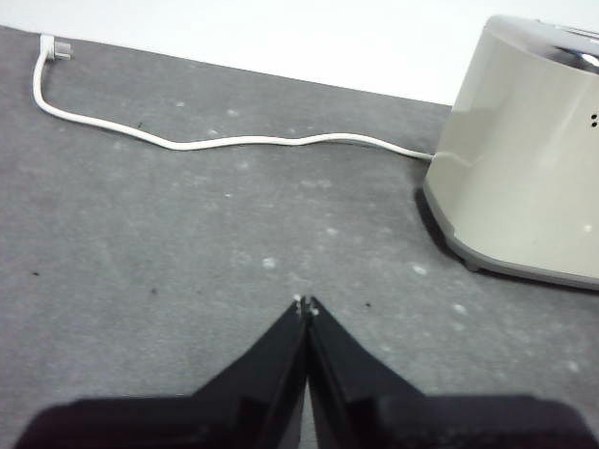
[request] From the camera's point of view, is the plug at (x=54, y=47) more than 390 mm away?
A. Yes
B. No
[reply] A
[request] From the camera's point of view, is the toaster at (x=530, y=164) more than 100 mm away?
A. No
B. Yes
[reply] B
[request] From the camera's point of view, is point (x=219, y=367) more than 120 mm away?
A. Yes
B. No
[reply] A
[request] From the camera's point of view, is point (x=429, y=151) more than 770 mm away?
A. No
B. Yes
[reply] A
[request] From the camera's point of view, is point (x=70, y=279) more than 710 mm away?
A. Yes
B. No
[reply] B
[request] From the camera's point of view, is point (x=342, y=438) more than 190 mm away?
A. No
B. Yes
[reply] A
